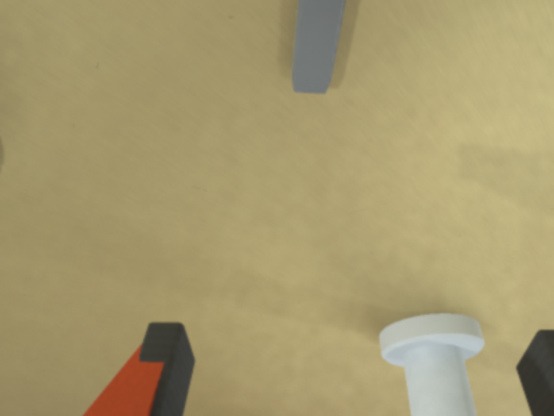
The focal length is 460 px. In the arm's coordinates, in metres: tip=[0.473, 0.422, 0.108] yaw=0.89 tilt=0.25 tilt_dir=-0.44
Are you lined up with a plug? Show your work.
Plug: pixel (318, 30)
Spot straight below the gripper: (330, 71)
Gap right in the image ≈ -0.005 m
Gap up in the image ≈ 0.017 m
Image right, in the arm's axes = (cos(yaw), sin(yaw)) = (cos(0.89), sin(0.89)) = (0.629, 0.777)
Image up, in the arm's axes = (-sin(yaw), cos(yaw)) = (-0.777, 0.629)
Move = gap right × image right + gap up × image up = -0.005 × (0.629, 0.777) + 0.017 × (-0.777, 0.629) = (-0.016, 0.007) m
Target = tip + move = (0.473, 0.422) + (-0.016, 0.007) = (0.457, 0.429) m
Distance to move = √((-0.016)² + 0.007²) = 0.017 m
Lined up (within 0.02 m)? 0.017 < 0.02, so yes
